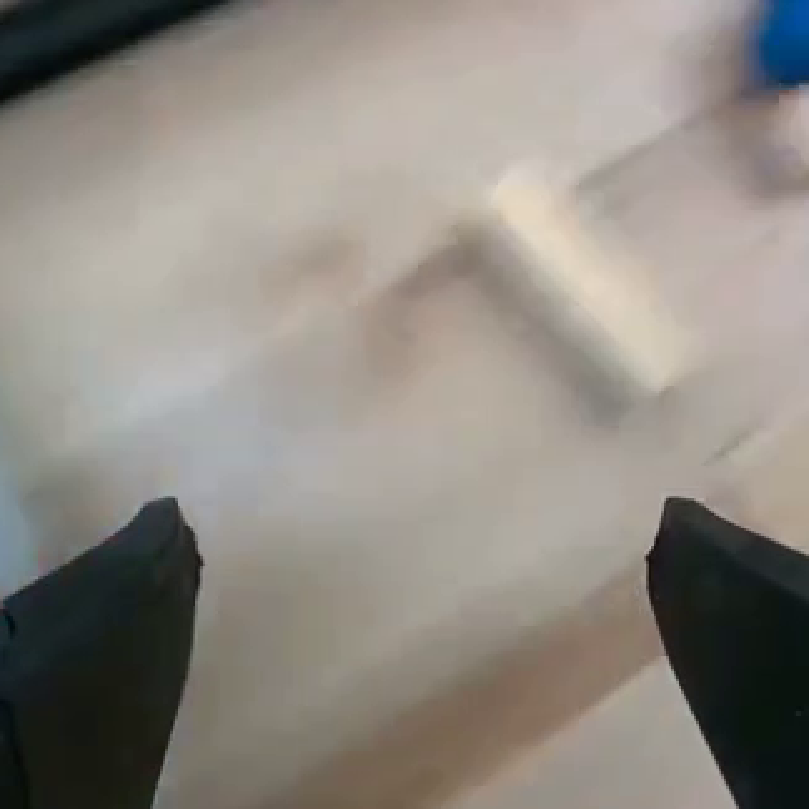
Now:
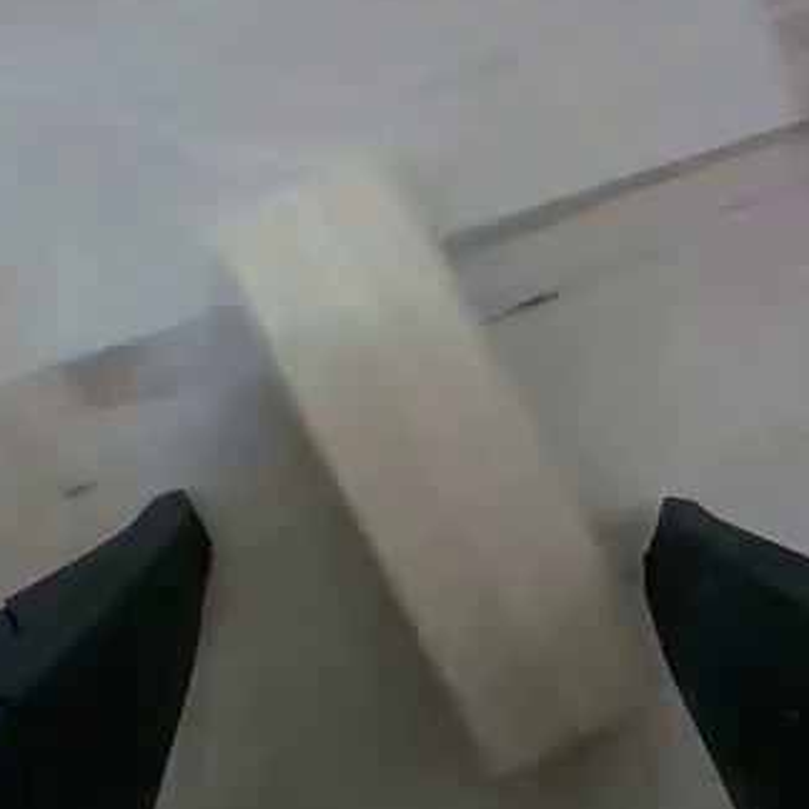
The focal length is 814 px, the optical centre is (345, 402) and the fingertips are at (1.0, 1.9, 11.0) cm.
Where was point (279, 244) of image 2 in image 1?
[506, 214]
